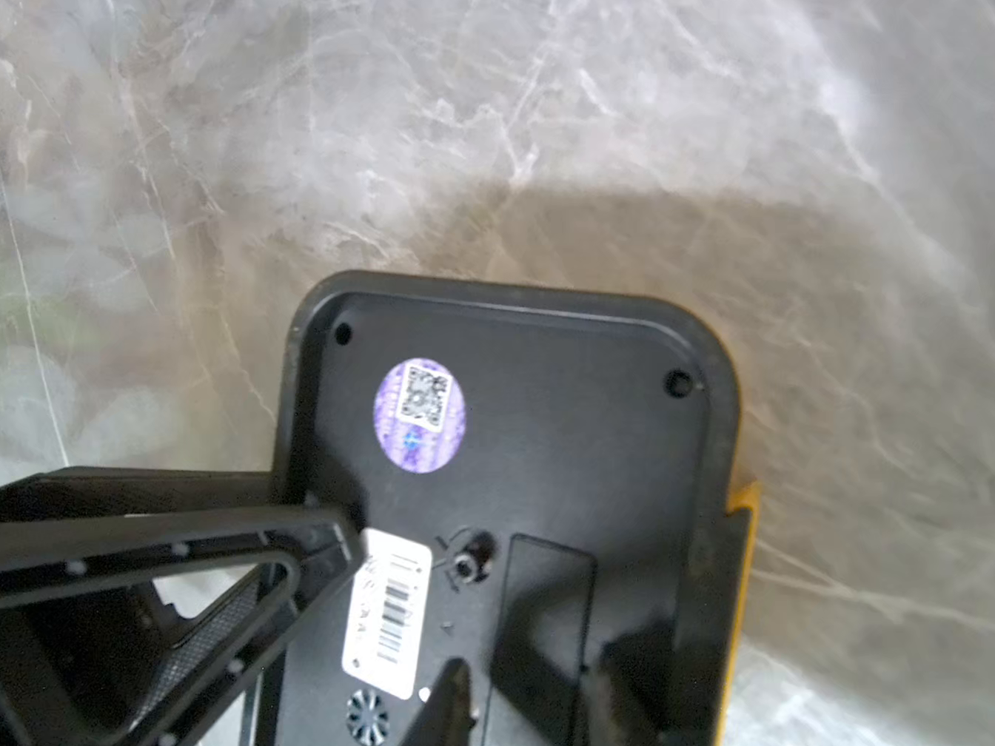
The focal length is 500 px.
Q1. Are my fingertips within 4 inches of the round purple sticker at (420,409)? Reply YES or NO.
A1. YES

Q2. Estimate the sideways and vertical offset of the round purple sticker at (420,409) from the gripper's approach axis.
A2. left: 0.9 inches; up: 1.5 inches

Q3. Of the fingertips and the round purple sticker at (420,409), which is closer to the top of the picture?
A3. the round purple sticker at (420,409)

